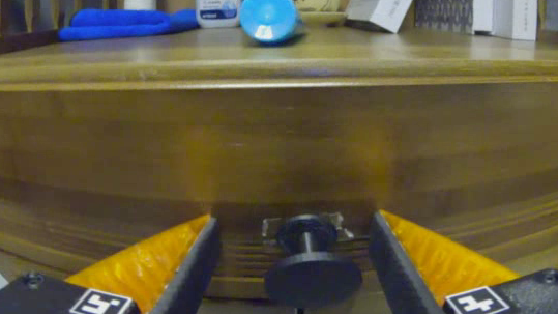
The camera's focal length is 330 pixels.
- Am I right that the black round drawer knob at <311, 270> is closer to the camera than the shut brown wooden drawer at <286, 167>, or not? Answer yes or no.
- yes
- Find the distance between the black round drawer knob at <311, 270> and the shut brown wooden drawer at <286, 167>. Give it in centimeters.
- 4.9 cm
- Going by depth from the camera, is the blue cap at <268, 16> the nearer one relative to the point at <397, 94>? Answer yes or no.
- no
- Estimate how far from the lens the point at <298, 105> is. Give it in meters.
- 0.122 m
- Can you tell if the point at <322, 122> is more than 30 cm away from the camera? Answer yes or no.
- no
